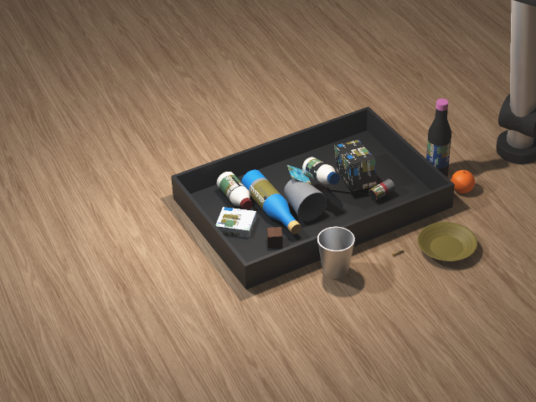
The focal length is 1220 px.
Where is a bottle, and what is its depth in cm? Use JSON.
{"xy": [440, 138], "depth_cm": 311.0}
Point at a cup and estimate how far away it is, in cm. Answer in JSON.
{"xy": [305, 199], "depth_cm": 312.0}
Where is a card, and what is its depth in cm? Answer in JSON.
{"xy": [298, 174], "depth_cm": 311.4}
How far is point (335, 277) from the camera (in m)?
2.913
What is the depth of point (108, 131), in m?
3.407
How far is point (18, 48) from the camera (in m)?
3.757
